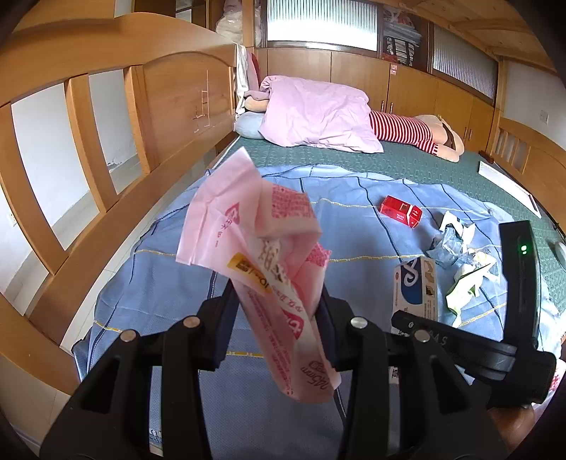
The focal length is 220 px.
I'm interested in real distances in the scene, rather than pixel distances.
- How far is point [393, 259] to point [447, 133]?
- 1053 mm
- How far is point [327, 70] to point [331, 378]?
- 1427 mm
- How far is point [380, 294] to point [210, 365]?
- 289 mm
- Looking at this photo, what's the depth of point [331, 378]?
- 86 mm
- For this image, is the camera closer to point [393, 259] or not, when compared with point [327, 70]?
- yes
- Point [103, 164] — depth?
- 256 mm
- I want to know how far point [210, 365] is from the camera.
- 61 mm
